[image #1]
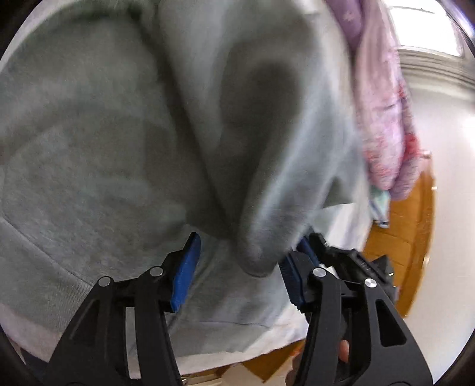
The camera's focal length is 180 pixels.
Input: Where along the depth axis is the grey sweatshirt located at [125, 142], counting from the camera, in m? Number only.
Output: 0.108
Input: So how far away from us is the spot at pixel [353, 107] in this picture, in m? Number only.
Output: 0.399
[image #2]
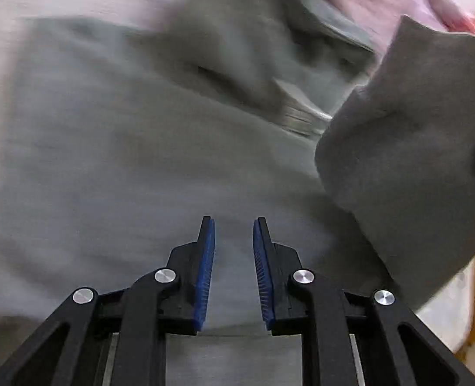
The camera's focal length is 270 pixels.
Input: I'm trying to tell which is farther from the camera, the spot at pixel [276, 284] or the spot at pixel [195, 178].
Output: spot at pixel [195, 178]
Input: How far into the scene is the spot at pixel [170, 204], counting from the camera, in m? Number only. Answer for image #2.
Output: 0.183
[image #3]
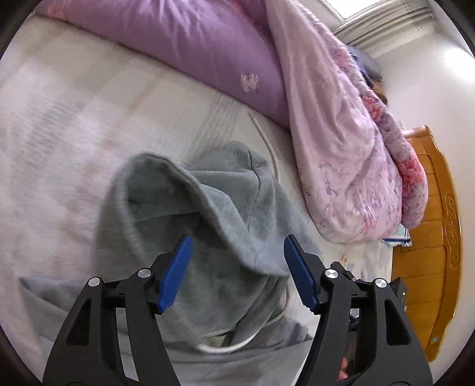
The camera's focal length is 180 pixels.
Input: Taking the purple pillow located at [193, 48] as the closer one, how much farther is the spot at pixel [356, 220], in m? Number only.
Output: 0.143
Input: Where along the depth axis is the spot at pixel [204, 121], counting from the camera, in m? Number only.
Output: 0.251
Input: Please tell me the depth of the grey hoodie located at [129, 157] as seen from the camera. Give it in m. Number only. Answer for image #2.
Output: 0.171
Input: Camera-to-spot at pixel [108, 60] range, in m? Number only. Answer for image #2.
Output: 0.167
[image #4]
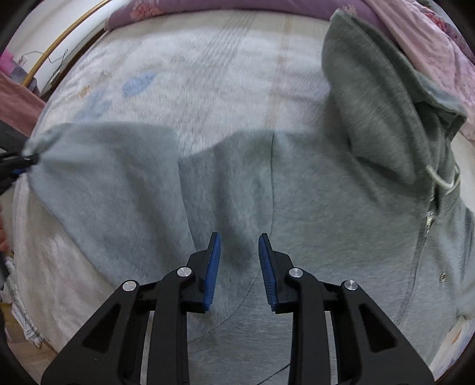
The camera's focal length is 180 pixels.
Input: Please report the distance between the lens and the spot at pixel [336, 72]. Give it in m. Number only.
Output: 0.124
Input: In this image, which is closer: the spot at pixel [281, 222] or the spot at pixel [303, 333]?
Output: spot at pixel [303, 333]
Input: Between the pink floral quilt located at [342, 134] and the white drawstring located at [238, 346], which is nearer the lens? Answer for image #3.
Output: white drawstring
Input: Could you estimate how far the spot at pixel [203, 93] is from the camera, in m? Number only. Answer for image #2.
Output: 0.204
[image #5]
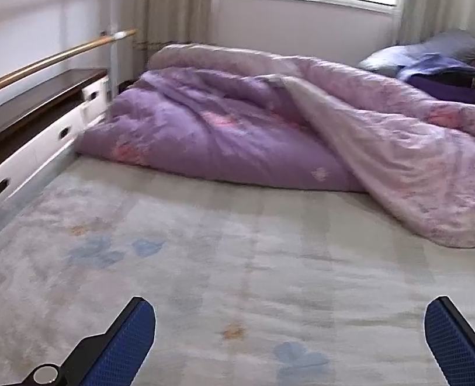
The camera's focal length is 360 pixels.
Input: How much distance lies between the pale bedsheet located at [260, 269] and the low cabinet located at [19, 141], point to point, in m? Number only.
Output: 1.503
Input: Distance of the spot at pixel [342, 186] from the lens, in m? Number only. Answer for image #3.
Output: 0.351
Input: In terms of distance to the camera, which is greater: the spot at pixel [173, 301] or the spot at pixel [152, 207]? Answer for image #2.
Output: spot at pixel [152, 207]
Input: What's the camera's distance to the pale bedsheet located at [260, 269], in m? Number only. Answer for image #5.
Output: 0.635
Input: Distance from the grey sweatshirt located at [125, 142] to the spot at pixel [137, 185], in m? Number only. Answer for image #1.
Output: 0.033
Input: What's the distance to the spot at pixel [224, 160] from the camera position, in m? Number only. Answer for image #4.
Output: 0.164
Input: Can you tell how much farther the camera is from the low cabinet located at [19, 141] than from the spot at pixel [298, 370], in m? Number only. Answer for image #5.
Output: 1.083
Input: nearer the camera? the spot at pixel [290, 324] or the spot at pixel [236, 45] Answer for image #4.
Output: spot at pixel [290, 324]
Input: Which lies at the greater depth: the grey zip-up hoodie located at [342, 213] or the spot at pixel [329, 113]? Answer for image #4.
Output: spot at pixel [329, 113]
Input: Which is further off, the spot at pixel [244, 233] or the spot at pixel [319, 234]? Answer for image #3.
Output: spot at pixel [319, 234]
